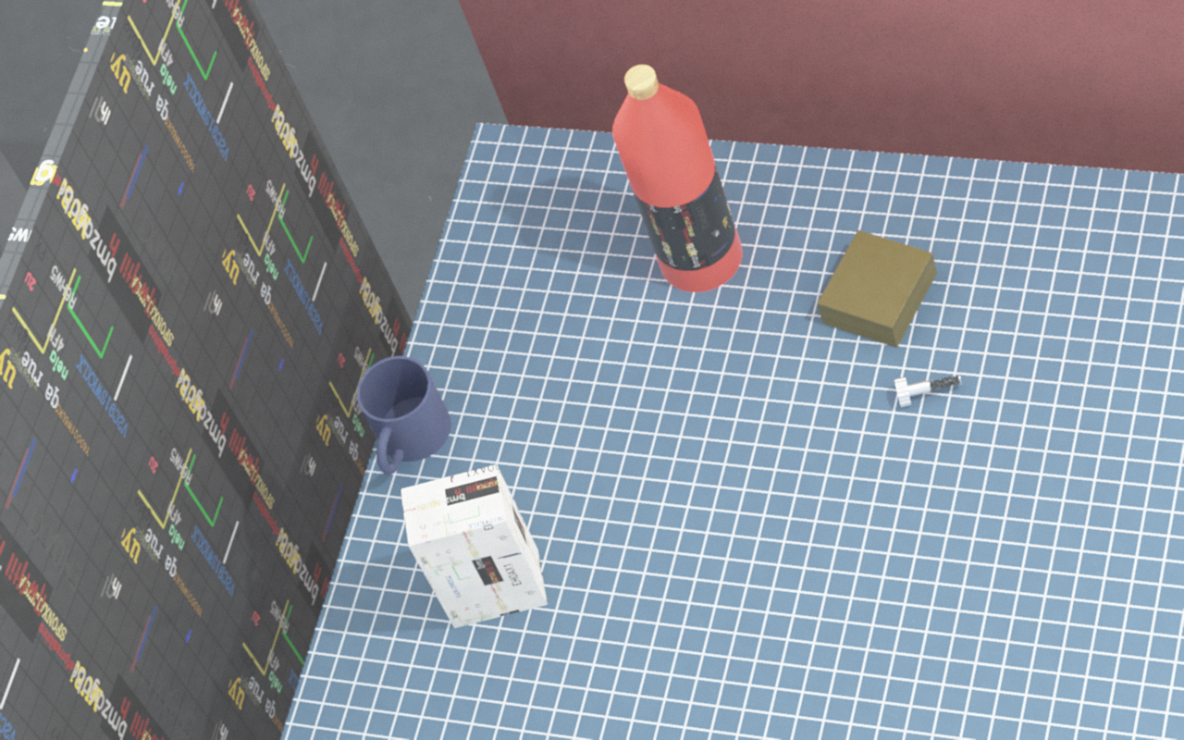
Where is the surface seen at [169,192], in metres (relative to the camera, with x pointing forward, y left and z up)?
(3.147, 0.433, 0.182)

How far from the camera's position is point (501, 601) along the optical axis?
9.874ft

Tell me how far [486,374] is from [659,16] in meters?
0.424

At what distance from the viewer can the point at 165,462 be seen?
3195mm

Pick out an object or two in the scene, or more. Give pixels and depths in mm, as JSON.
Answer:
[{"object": "bolt", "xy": [921, 388], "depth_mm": 3044}, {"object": "mug", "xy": [402, 411], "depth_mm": 3186}]

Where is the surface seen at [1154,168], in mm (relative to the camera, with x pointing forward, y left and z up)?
(3269, -600, 214)

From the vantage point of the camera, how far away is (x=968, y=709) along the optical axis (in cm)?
286.8

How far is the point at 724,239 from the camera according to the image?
3.140 metres

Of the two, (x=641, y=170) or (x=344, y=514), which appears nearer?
(x=641, y=170)

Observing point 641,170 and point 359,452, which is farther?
point 359,452

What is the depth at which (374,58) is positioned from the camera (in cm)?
462.4

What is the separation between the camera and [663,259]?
3.158 meters

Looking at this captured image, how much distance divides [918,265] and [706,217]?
219 mm

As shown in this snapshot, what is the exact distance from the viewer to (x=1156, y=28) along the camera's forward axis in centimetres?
306.3

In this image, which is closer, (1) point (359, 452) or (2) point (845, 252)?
(2) point (845, 252)

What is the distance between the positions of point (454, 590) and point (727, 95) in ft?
2.268

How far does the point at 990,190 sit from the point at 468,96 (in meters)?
1.508

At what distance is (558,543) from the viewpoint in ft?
10.051
